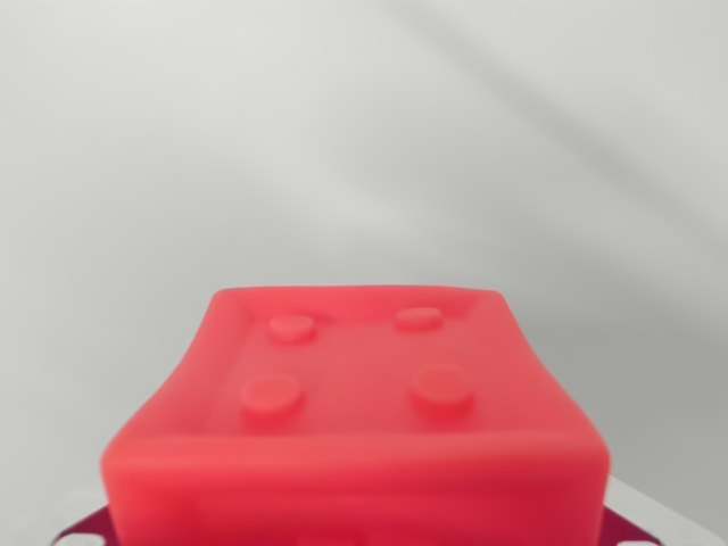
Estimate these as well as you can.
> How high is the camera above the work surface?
21.0 cm
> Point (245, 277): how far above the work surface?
0.0 cm
